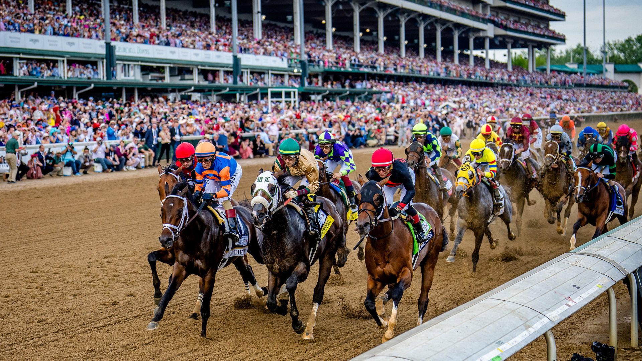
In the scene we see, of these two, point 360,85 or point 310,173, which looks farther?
point 360,85

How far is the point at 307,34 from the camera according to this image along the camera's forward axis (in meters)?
45.7

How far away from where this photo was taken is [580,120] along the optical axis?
1294 inches

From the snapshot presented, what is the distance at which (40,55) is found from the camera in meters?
22.4

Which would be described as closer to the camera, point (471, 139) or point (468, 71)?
point (471, 139)

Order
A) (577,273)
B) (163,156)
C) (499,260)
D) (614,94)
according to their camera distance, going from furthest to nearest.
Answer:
(614,94) > (163,156) > (499,260) > (577,273)

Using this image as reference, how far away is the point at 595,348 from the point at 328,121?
805 inches

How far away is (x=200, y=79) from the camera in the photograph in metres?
30.1

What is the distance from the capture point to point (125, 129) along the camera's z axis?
1814cm

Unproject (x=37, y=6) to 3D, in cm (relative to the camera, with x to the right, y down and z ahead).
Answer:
(-1250, -768, 2595)

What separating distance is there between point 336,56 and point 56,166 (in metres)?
26.2

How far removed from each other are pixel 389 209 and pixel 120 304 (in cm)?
350

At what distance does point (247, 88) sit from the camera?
98.2 feet

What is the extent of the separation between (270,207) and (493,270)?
4.31 metres

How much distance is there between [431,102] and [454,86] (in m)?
13.1

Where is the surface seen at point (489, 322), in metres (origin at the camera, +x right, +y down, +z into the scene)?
(1.06, 0.89, 3.70)

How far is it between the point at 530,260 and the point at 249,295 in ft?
14.6

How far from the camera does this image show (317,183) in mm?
6488

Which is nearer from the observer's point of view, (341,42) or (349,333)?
(349,333)

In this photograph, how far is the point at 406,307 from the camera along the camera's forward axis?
6.99 meters

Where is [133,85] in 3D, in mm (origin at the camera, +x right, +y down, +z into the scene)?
(-7766, -3956, 24359)

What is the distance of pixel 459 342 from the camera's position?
3.40m

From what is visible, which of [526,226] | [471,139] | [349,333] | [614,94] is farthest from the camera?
[614,94]
